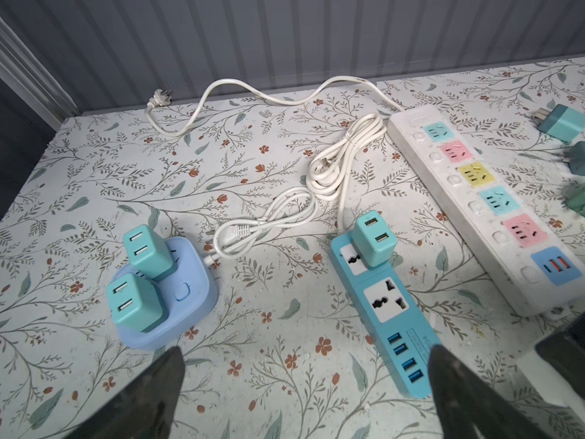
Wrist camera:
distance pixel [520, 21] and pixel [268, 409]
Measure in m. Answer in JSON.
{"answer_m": 0.728}
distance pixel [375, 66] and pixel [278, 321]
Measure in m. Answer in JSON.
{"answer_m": 0.505}
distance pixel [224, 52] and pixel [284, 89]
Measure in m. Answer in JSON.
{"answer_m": 0.129}
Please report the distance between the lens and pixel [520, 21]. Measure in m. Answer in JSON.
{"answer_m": 0.447}
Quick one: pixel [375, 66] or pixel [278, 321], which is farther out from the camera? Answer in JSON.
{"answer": "pixel [375, 66]"}
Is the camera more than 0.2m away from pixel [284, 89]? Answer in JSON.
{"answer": true}
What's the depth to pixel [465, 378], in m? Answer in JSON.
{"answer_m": 0.072}
